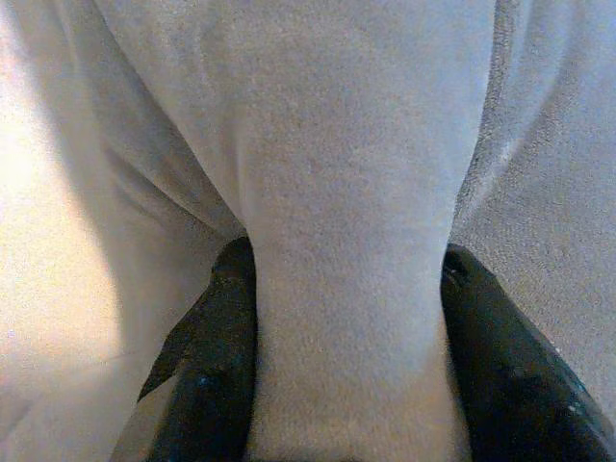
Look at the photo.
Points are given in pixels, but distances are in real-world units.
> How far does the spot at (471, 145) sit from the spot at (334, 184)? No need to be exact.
3 centimetres
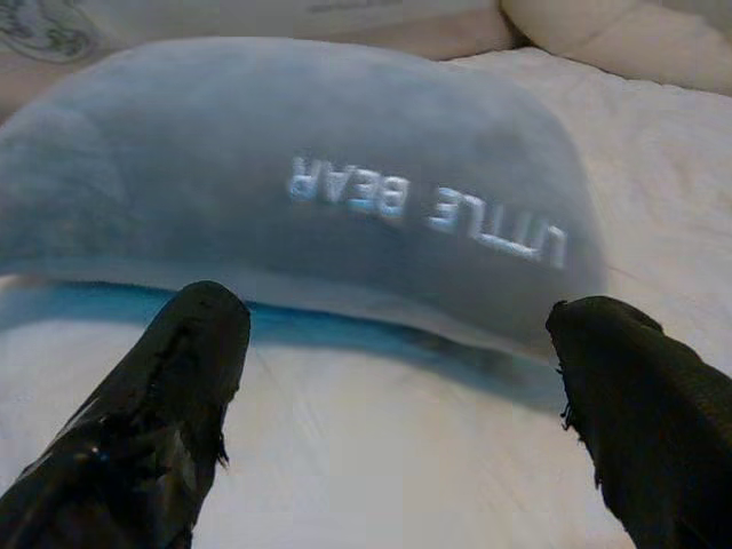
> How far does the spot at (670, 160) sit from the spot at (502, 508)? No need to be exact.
54 centimetres
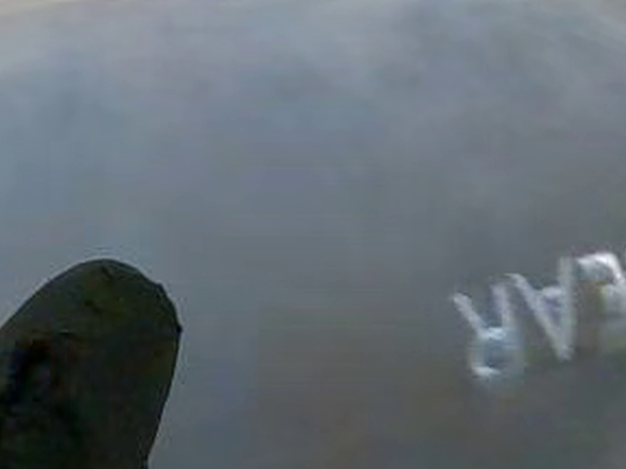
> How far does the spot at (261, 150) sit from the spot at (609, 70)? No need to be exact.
11 centimetres
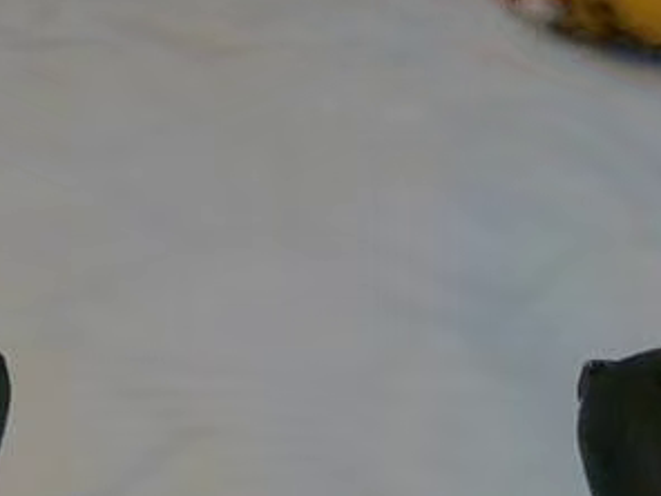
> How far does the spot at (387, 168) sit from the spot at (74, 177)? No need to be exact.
16 centimetres
